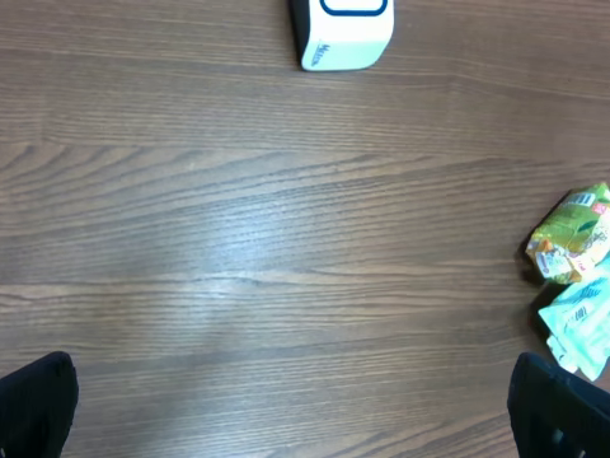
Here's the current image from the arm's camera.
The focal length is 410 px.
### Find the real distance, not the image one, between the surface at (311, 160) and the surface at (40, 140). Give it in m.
Close to 0.254 meters.

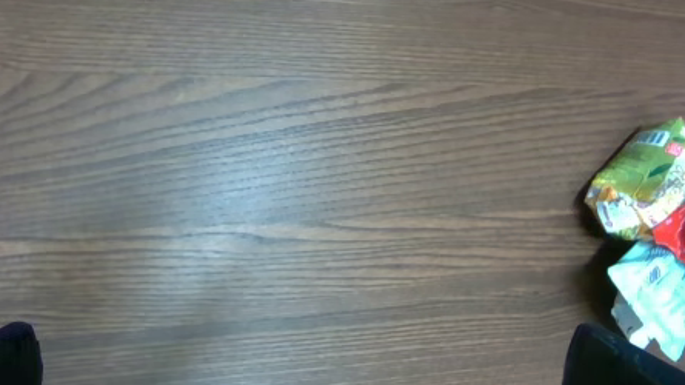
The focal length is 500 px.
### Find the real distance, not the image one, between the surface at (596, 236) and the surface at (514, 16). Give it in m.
Close to 0.228 meters.

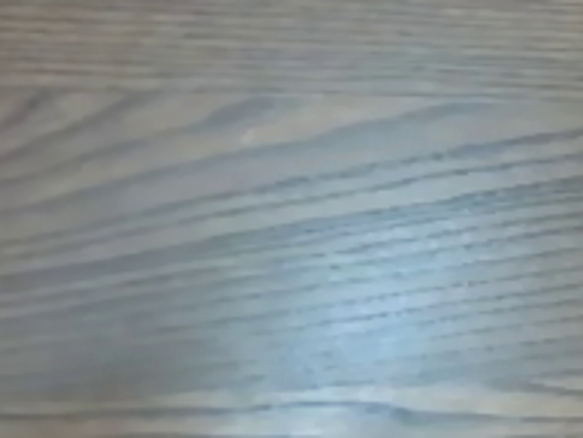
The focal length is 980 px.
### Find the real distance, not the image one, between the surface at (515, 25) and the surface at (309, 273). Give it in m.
Close to 0.144 meters.

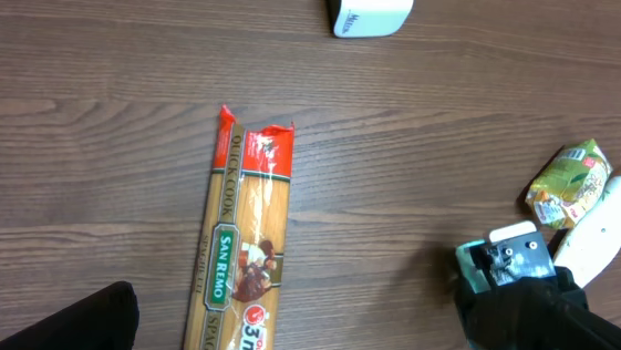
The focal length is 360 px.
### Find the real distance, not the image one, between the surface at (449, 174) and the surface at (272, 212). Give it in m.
Close to 0.234 meters.

